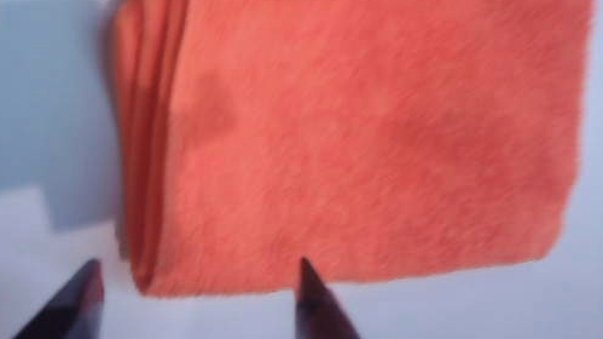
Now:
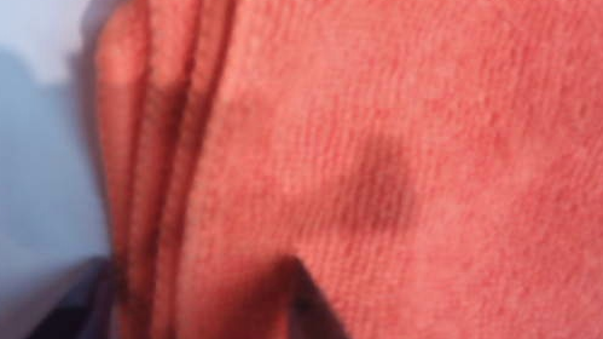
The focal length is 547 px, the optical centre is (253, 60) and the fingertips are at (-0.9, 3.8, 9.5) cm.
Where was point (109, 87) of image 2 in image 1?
[121, 44]
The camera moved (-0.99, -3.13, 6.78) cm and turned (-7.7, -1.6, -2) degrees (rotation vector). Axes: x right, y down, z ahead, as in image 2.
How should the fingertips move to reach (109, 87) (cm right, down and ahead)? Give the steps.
Match in image 1: (121, 44)
Lens distortion: small
Corrected for the turn = (121, 44) rotated by (7.7, 1.6, 2) degrees = (137, -34)
Shift in y = -34 - 87 = -121 px
Pixels from centre = -34 - 60 = -94 px
Depth = (focal length * move down - pixels from centre * move ahead) / shift = (547 * (-3.13) - (-94) * 6.78) / (-121) = (-1712.11 - (-637.32)) / (-121) = -1074.79 / (-121) = 8.9 cm
Right of the camera = (x - centre x) * depth / focal length = (109 - 253) * 8.9 / 547 = -2.3 cm
Down from the camera = (y - centre y) * depth / focal length = (87 - 60) * 8.9 / 547 = 0.4 cm
Offset = (right, down, depth) - fingertips = (-2.3, 0.4, 8.9) - (-0.9, 3.8, 9.5) = (-1.4, -3.4, -0.6) cm
Between the fingers? no
